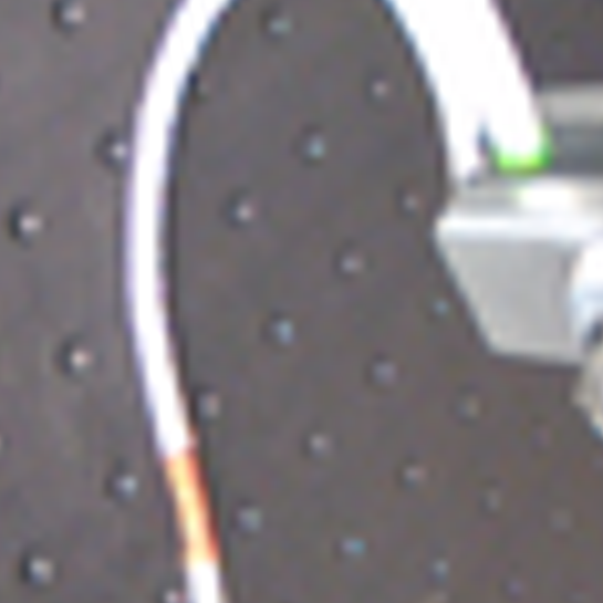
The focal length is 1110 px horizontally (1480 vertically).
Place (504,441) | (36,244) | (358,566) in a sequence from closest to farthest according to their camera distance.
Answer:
(36,244)
(358,566)
(504,441)

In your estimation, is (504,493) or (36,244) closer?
(36,244)

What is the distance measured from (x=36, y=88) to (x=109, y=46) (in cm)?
1.9

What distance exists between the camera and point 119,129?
0.24m

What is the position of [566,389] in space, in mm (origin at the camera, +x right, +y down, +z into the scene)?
(83, 21, 341)

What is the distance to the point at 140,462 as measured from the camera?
248 mm

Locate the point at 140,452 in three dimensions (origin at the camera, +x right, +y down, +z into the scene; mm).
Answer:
(-36, 26, 248)

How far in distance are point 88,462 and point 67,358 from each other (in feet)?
0.06

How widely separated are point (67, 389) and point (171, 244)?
3.5 cm

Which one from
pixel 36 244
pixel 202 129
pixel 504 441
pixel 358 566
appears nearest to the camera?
pixel 36 244

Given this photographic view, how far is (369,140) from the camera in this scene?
0.28 metres

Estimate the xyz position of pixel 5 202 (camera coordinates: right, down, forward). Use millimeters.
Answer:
(-62, -15, 224)

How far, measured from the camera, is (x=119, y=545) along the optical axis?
24.6 cm

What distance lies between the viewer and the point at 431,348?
303 millimetres

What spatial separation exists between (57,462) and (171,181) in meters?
0.05

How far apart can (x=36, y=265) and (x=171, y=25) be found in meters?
0.05

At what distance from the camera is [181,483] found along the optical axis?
246 mm

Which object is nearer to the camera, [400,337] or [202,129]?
[202,129]

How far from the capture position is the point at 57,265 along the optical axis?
0.23 meters

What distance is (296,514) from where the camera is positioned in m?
0.28

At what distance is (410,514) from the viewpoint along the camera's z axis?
0.30 meters

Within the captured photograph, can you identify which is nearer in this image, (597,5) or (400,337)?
(400,337)

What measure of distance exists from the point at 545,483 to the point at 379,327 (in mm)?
82
